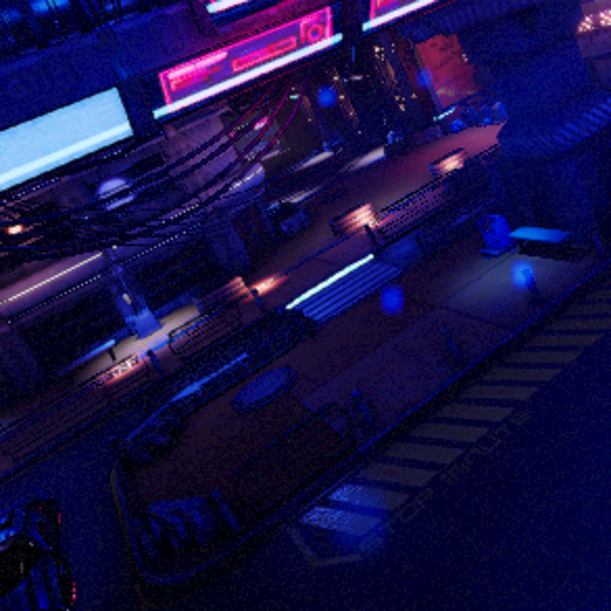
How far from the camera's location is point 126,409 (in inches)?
1027

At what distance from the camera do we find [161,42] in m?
12.3

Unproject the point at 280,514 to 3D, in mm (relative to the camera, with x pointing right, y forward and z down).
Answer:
(-372, 15606, 4220)

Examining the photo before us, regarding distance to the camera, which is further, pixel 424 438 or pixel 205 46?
pixel 424 438

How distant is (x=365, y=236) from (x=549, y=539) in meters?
20.9

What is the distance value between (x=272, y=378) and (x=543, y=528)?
11.2 meters

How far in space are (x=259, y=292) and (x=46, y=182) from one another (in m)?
10.5

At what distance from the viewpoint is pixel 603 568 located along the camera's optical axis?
34.4 feet

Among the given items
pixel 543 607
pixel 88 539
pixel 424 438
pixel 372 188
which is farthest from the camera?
pixel 372 188

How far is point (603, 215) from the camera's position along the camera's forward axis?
59.2 feet

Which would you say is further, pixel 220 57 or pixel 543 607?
pixel 220 57

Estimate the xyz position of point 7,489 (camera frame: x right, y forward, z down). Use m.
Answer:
(-9.21, 24.72, 5.43)

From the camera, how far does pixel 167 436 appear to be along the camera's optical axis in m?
21.2

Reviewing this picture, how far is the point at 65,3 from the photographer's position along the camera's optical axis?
11.9 metres

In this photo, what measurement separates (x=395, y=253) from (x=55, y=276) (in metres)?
14.9

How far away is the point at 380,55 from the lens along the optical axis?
45.3 metres

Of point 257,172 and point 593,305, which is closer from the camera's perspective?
point 593,305

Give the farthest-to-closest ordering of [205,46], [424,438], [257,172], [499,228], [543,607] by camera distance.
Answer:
1. [257,172]
2. [499,228]
3. [424,438]
4. [205,46]
5. [543,607]

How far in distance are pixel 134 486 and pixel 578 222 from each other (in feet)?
47.3

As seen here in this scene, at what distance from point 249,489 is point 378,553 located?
4.58 meters

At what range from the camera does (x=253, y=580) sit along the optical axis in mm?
14503

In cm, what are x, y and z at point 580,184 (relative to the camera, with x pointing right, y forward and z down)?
(831, 1885, -363)

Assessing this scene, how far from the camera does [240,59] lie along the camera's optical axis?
43.8 feet
